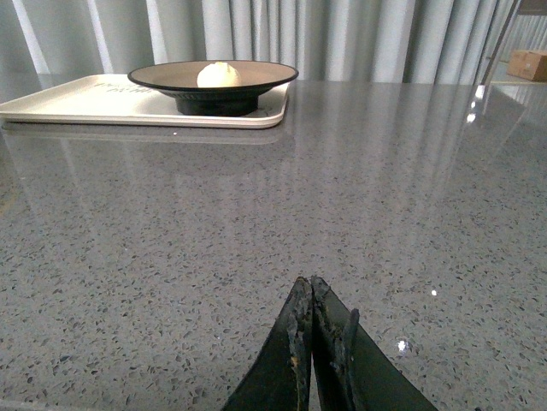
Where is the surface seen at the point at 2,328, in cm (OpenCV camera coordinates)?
(-12.6, 5.5, 15.7)

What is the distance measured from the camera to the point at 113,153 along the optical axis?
0.34 meters

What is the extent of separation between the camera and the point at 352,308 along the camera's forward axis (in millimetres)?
168

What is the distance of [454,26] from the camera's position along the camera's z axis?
64.1 cm

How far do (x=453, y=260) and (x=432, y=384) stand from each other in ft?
0.29

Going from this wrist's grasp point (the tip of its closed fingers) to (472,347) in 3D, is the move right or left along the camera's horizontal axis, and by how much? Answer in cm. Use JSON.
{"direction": "right", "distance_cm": 8.0}

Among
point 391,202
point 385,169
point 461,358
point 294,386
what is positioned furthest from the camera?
point 385,169

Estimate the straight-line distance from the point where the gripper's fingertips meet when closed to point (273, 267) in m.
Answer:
0.10

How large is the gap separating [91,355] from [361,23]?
0.71 meters

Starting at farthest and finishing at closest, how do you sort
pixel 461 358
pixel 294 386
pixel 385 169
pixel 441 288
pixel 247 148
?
pixel 247 148
pixel 385 169
pixel 441 288
pixel 461 358
pixel 294 386

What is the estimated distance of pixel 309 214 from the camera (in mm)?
244

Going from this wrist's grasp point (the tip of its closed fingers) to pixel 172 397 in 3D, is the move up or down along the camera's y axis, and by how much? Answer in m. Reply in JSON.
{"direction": "down", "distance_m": 0.050}

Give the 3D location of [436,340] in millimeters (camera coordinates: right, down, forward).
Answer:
(73, 59, 152)

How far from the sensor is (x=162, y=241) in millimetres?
215

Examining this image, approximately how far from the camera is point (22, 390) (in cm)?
13.3

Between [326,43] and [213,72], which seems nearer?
[213,72]

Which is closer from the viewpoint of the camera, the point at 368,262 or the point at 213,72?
the point at 368,262

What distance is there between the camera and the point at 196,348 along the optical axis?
0.486 ft

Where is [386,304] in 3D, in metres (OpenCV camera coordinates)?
(0.057, 0.048, 0.170)

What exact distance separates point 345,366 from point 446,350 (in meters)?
0.11

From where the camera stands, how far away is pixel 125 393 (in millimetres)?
132

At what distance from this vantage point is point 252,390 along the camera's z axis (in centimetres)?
6.1

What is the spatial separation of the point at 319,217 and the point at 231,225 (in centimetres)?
6.2

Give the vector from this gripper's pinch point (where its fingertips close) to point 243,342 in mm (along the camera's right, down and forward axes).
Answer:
(-21, 37, 50)

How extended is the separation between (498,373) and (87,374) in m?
0.17

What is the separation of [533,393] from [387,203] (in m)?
0.15

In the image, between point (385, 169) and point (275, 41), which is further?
point (275, 41)
